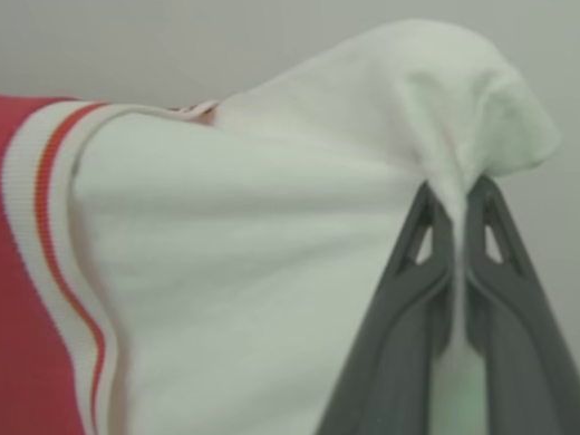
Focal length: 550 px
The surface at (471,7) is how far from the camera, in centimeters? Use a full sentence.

Relative to the camera, the surface at (471,7) sits at a depth of 26.3 cm.

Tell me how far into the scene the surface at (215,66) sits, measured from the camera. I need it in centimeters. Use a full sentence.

The distance from the camera to the surface at (215,66) is 31.5 cm.

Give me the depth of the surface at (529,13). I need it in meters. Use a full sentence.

The depth of the surface at (529,13) is 0.255 m.

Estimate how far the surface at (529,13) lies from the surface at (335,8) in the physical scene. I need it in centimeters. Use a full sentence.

Measured in 3D, the distance from the surface at (335,8) to the surface at (529,13) is 10.3 cm.

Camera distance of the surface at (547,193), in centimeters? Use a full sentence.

In camera coordinates, the surface at (547,193) has a depth of 29.7 cm.

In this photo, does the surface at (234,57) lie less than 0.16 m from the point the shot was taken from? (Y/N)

N

